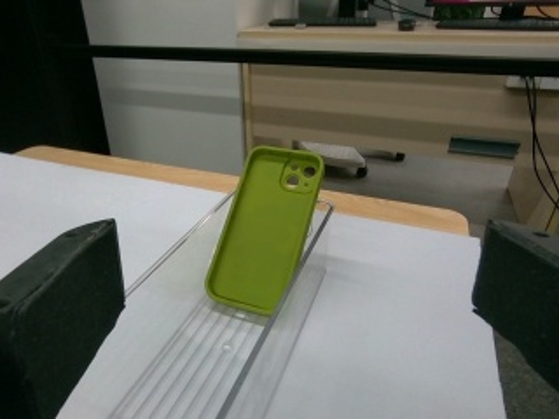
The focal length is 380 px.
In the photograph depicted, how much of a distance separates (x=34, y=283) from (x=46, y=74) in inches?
66.80

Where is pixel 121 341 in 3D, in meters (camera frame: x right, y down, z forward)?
(-0.102, 0.085, 0.240)

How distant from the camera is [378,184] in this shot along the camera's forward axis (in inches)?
76.61

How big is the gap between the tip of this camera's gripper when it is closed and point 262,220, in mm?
234

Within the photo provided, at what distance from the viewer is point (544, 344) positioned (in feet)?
0.25

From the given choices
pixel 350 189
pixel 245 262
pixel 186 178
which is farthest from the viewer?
pixel 350 189

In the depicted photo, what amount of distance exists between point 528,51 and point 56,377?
4.560ft

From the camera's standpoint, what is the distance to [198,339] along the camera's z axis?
0.970 ft

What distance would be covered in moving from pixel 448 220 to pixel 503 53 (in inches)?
36.90

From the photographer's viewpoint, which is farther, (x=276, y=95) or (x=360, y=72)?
(x=276, y=95)

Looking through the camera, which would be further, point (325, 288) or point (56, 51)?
point (56, 51)

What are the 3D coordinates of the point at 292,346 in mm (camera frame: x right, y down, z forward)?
(10, 103, 285)

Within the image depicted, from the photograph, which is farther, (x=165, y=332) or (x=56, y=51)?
(x=56, y=51)

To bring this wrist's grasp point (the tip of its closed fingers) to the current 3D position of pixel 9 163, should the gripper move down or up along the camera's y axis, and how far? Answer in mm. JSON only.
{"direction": "up", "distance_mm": 85}

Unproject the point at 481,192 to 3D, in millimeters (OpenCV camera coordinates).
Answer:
(974, -80, 1871)

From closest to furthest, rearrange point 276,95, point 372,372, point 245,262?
point 372,372 < point 245,262 < point 276,95

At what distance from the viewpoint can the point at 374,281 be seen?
359mm

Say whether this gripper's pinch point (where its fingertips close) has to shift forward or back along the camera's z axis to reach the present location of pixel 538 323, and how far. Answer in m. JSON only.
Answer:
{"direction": "back", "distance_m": 0.035}

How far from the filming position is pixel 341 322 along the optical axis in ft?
1.03

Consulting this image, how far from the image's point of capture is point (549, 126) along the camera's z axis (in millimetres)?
1236

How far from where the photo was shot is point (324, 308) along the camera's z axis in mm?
329

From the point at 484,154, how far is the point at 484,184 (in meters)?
0.68

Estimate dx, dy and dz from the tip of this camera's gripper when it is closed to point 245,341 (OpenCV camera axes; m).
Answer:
(-0.030, 0.096, 0.182)

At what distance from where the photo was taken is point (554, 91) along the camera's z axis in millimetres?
1183

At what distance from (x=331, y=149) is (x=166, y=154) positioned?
2.789 feet

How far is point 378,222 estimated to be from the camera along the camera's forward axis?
0.45 metres

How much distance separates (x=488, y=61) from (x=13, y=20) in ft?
5.12
